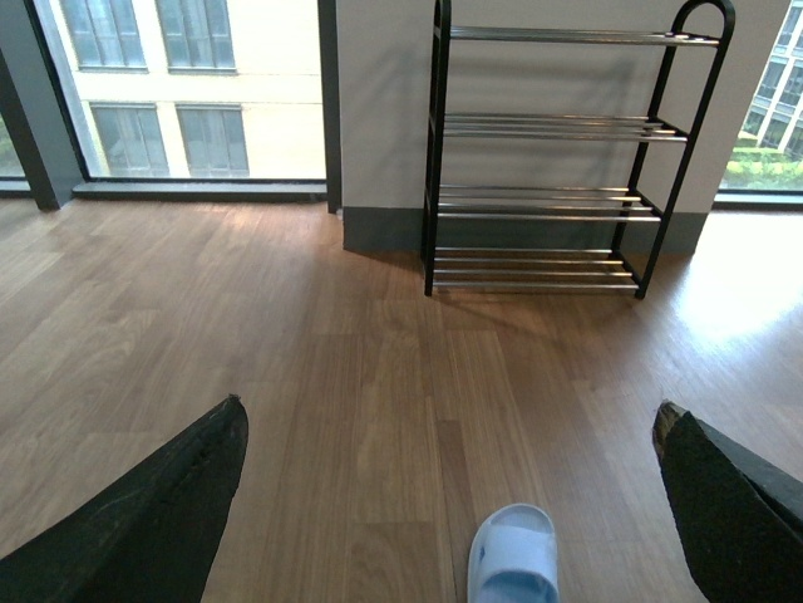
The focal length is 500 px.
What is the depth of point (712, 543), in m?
0.081
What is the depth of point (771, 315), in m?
1.028
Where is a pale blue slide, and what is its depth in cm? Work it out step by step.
Pixel: (515, 547)
Opposite edges: (471, 553), (556, 553)
Span in pixels = 556 − 471 = 85 px
Physical span ≈ 9.8 cm
Distance from the camera = focal length × physical span ÷ span in pixels = 500 × 9.8 ÷ 85 = 57.6 cm
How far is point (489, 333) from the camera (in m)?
0.972
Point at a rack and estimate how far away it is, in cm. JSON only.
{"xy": [499, 269], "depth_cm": 119.1}
